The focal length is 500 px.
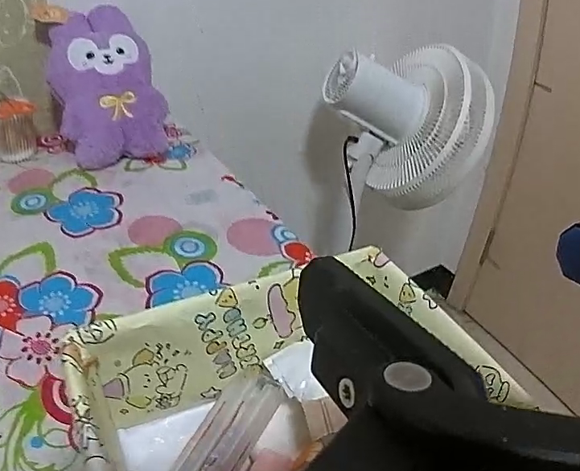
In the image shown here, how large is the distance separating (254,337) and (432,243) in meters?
1.199

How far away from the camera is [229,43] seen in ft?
2.394

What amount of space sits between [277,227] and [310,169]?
1.630ft

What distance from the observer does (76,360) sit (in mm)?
209

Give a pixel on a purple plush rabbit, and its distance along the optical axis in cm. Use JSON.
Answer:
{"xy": [109, 89], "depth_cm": 53.8}

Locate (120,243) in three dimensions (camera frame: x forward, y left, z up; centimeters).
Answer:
(44.2, 15.7, -0.9)

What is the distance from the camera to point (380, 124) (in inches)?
29.94

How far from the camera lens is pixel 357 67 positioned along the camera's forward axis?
0.700 metres

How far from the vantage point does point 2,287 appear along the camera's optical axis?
1.220 ft

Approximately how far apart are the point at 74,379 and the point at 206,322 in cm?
7.9

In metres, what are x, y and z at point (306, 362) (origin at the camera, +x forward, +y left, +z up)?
(0.276, -0.011, -0.072)

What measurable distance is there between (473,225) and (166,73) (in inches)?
39.19

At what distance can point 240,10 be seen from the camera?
71.0 centimetres

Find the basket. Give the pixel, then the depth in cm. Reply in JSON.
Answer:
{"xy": [229, 334], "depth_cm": 27.1}

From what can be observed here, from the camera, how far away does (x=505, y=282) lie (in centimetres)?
131.6

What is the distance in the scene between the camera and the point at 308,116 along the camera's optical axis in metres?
0.897

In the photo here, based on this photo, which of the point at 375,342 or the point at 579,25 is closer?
the point at 375,342

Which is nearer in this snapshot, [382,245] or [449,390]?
[449,390]

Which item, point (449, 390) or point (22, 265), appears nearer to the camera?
point (449, 390)
